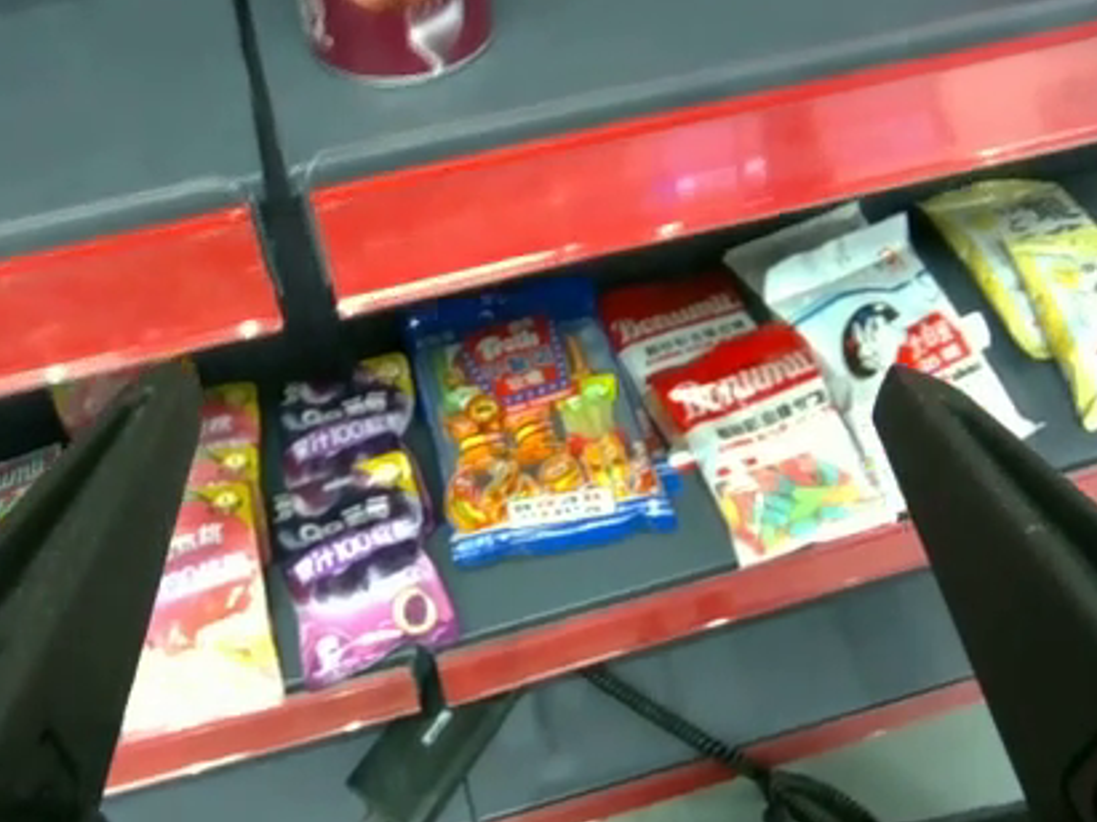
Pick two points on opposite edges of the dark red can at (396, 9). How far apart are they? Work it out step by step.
True size ≈ 6.1 cm
Opposite edges: (302, 9), (489, 9)
Size in the image = 489 - 302 = 187 px
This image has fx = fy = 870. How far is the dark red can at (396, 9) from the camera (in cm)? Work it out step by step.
Distance from the camera = focal length · true size / size in the image = 870 · 6.1 / 187 = 28.4 cm
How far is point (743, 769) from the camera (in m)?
0.972
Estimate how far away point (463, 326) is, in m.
0.718
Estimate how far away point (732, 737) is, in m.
0.972
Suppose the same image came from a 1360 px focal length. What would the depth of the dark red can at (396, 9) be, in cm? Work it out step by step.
Distance from the camera = focal length · true size / size in the image = 1360 · 6.1 / 187 = 44.4 cm
